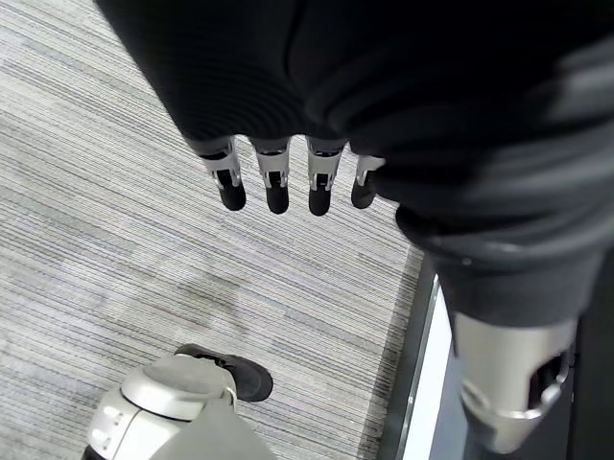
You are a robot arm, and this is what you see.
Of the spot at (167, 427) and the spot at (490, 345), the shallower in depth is the spot at (490, 345).
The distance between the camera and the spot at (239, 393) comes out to 0.54 metres.
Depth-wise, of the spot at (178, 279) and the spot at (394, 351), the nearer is the spot at (178, 279).
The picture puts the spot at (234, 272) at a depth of 0.60 metres.
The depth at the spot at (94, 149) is 0.58 metres.
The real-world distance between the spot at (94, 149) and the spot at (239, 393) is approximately 0.54 metres.
